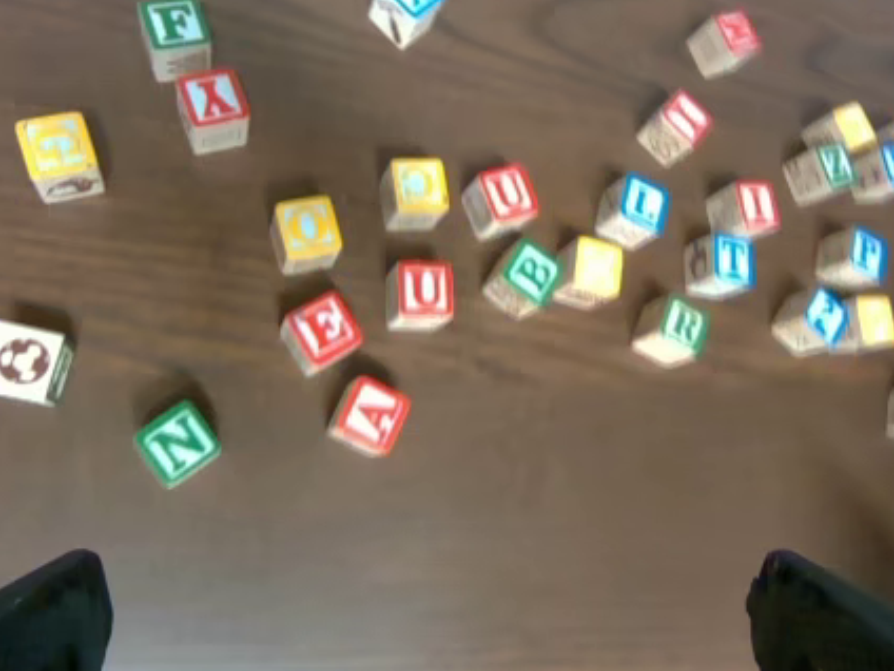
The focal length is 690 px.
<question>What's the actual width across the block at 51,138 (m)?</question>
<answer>Approx. 0.029 m</answer>
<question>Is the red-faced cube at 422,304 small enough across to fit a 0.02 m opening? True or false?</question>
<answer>False</answer>
